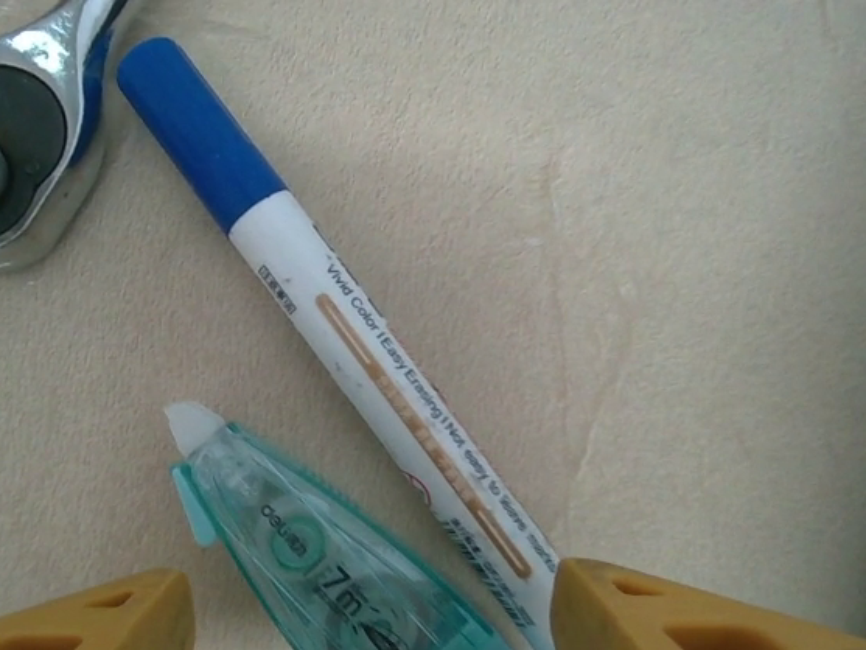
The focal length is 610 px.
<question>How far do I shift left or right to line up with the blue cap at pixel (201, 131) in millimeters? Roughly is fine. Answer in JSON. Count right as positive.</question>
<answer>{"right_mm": -28}</answer>
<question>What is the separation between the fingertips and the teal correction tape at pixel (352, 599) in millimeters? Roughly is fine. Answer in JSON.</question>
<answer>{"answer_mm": 5}</answer>
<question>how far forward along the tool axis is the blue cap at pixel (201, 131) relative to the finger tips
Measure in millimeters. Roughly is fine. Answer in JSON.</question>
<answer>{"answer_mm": 40}</answer>
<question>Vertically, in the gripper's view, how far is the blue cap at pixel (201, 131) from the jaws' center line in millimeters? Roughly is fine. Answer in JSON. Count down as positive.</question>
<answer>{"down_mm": -63}</answer>
